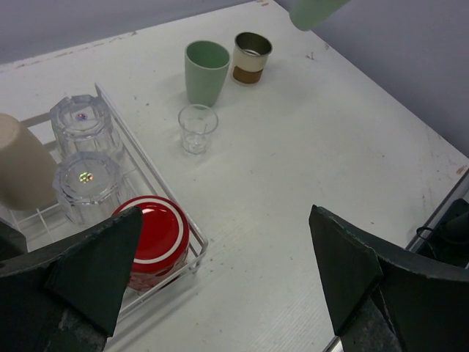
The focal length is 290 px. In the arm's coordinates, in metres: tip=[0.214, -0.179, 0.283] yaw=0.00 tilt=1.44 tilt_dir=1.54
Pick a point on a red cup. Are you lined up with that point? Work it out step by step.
Red cup: pixel (163, 243)
Spot straight below the gripper: (190, 312)
Offset right in the image ≈ -0.038 m
Offset up in the image ≈ 0.041 m
Image right, in the arm's axes = (cos(yaw), sin(yaw)) = (cos(0.00), sin(0.00)) = (1.000, 0.000)
Image up, in the arm's axes = (-sin(yaw), cos(yaw)) = (0.000, 1.000)
Move = offset right * image right + offset up * image up = -0.038 * (1.000, 0.000) + 0.041 * (0.000, 1.000) = (-0.038, 0.041) m
Goal = tip + move = (0.214, -0.179) + (-0.038, 0.041) = (0.176, -0.138) m
Distance to move = sqrt((-0.038)^2 + 0.041^2) = 0.056 m
Lined up (within 0.02 m)? 0.056 >= 0.02, so no
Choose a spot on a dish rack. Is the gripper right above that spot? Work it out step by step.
Dish rack: pixel (45, 231)
Spot straight below the gripper: (190, 312)
Offset right in the image ≈ -0.205 m
Offset up in the image ≈ 0.094 m
Image right, in the arm's axes = (cos(yaw), sin(yaw)) = (cos(0.00), sin(0.00)) = (1.000, 0.000)
Image up, in the arm's axes = (-sin(yaw), cos(yaw)) = (0.000, 1.000)
Move = offset right * image right + offset up * image up = -0.205 * (1.000, 0.000) + 0.094 * (0.000, 1.000) = (-0.205, 0.094) m
Goal = tip + move = (0.214, -0.179) + (-0.205, 0.094) = (0.009, -0.085) m
Distance to move = sqrt((-0.205)^2 + 0.094^2) = 0.226 m
Lined up (within 0.02 m)? 0.226 >= 0.02, so no
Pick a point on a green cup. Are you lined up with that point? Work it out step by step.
Green cup: pixel (207, 59)
Spot straight below the gripper: (190, 312)
Offset right in the image ≈ -0.010 m, after correcting for the viewing angle (in raw pixels, the point is right of the landing spot)
Offset up in the image ≈ 0.411 m
Image right, in the arm's axes = (cos(yaw), sin(yaw)) = (cos(0.00), sin(0.00)) = (1.000, 0.000)
Image up, in the arm's axes = (-sin(yaw), cos(yaw)) = (0.000, 1.000)
Move = offset right * image right + offset up * image up = -0.010 * (1.000, 0.000) + 0.411 * (0.000, 1.000) = (-0.010, 0.411) m
Goal = tip + move = (0.214, -0.179) + (-0.010, 0.411) = (0.204, 0.232) m
Distance to move = sqrt((-0.010)^2 + 0.411^2) = 0.411 m
Lined up (within 0.02 m)? 0.411 >= 0.02, so no
